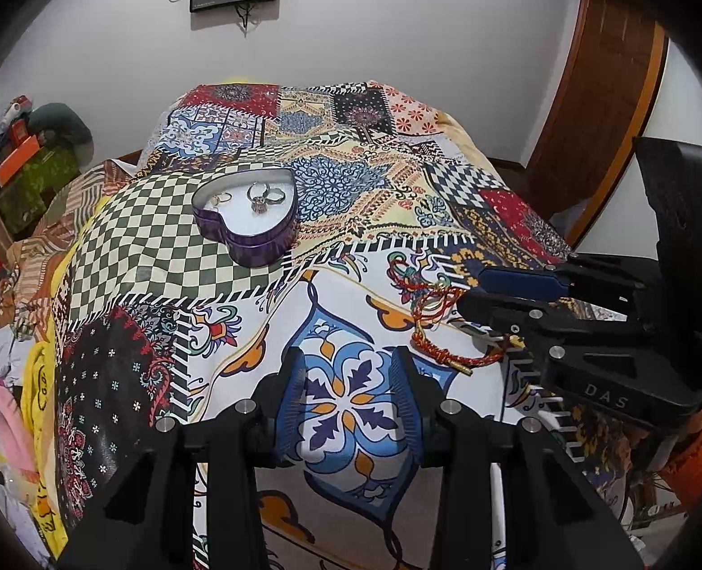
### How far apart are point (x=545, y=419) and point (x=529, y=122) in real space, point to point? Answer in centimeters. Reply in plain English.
The vector from point (x=545, y=419) to point (x=529, y=122) has a length of 230.8 cm.

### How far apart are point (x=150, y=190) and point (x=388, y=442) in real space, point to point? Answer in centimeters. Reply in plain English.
The vector from point (x=150, y=190) to point (x=388, y=442) has a length of 32.5 cm.

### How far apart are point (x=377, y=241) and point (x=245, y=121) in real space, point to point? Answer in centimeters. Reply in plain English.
The vector from point (x=377, y=241) to point (x=245, y=121) has a length of 48.3 cm.

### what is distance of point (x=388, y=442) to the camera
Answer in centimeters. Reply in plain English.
From where the picture was taken, point (x=388, y=442) is about 10.4 cm away.

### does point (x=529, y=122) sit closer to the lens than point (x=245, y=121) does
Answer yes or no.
No

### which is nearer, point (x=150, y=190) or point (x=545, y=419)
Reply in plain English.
From the camera's viewpoint, the closer of point (x=150, y=190) and point (x=545, y=419) is point (x=545, y=419).

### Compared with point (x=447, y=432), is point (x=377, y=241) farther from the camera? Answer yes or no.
Yes

